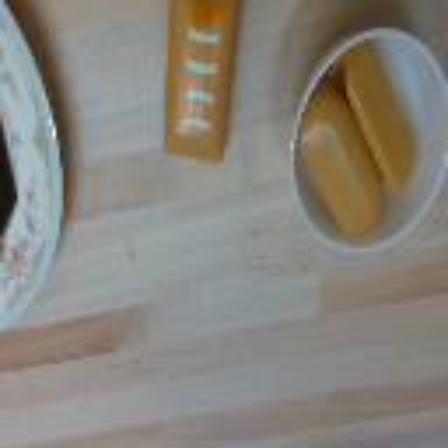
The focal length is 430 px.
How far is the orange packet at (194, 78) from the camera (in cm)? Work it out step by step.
Physical size ≈ 4.6 cm
Opposite edges: (166, 77), (232, 81)
Size in pixels = √((232 - 166)² + (81 - 77)²) = 66 px
Depth = focal length · physical size / size in pixels = 430 · 4.6 / 66 = 30.0 cm
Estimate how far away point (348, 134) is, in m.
0.301
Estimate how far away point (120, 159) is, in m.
0.341
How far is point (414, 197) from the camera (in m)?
0.313
